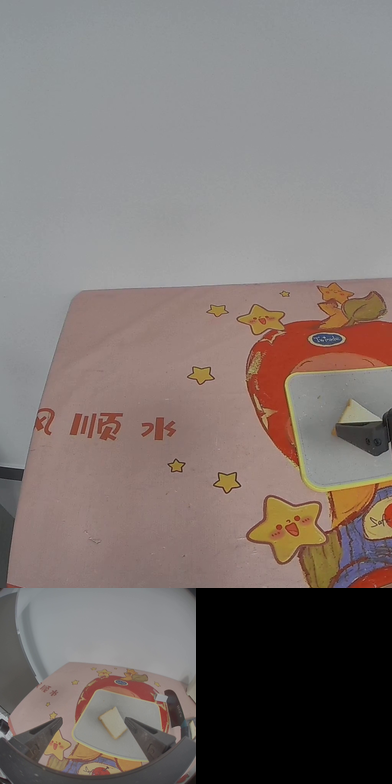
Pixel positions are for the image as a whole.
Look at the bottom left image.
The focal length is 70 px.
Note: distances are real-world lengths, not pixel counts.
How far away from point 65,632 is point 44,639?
0.277m

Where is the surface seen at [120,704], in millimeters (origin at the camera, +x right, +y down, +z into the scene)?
(79, 63, 219)

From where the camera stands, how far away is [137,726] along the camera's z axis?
0.218ft

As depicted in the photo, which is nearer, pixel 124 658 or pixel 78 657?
pixel 124 658

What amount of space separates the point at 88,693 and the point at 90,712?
0.081 m

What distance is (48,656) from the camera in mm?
550

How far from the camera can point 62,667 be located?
457 mm

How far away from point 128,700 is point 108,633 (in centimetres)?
37.2

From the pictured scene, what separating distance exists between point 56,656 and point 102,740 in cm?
68.9

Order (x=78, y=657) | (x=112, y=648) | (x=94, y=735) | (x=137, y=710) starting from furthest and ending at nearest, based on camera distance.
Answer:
(x=78, y=657), (x=112, y=648), (x=137, y=710), (x=94, y=735)

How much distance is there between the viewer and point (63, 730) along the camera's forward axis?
6.02 inches

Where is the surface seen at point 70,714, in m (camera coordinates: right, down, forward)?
(-0.086, 0.093, 0.192)

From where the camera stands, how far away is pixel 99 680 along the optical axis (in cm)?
32.4

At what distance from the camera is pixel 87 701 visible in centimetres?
23.4

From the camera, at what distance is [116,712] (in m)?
0.187

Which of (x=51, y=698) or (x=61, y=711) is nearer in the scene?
(x=61, y=711)

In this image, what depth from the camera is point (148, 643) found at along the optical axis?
11.23 inches
